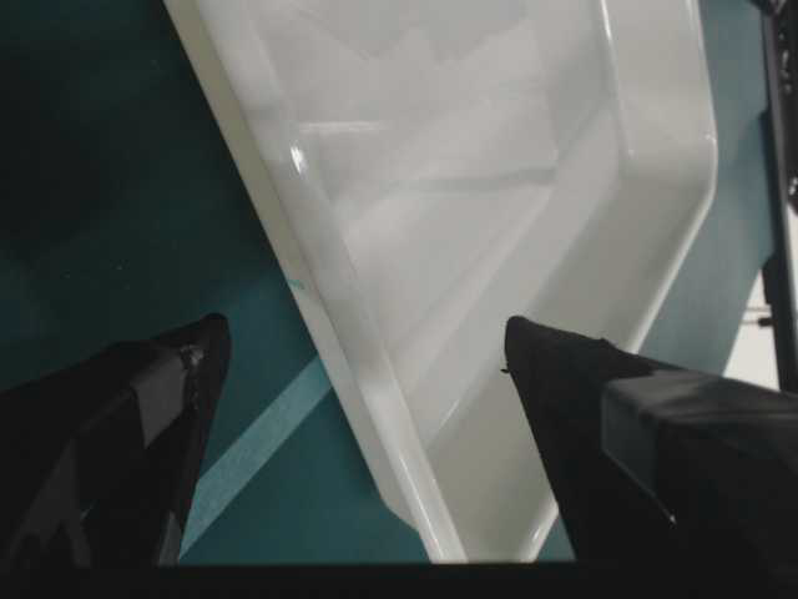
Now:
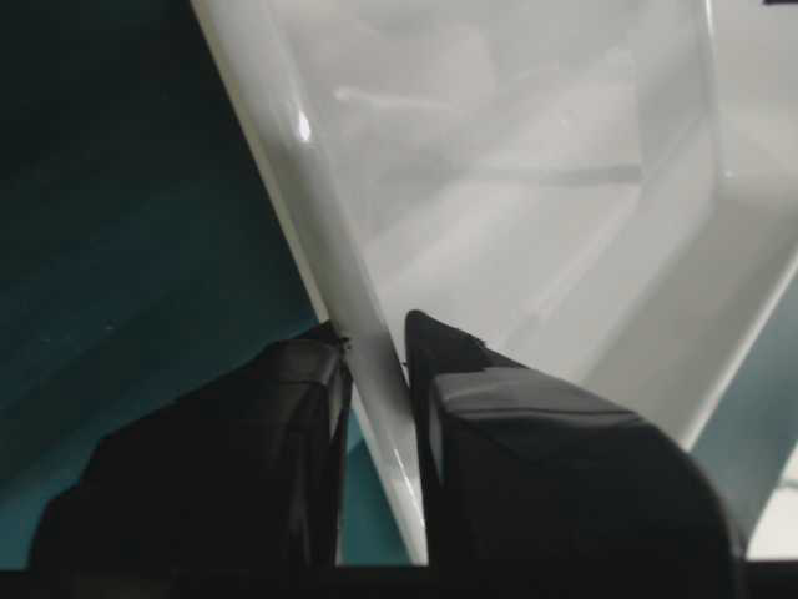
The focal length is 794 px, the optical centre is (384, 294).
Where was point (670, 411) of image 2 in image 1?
hidden
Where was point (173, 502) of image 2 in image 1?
on the gripper
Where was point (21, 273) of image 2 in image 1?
[56, 212]
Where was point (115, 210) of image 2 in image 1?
[131, 160]
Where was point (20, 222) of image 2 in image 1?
[54, 166]
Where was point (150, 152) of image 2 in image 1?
[158, 111]
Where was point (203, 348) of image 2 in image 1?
[208, 290]
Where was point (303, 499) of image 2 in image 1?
on the gripper
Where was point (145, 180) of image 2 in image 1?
[155, 135]
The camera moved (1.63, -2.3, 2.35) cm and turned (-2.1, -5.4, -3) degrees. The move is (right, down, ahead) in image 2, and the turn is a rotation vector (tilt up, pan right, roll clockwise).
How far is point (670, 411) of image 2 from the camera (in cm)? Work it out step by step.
Match in image 1: hidden, so can't triangulate
Depth by eye ~ 27.7 cm
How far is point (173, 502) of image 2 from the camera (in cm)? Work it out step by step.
Match in image 1: it moves with the camera, so can't triangulate
Depth by eye ~ 8.1 cm
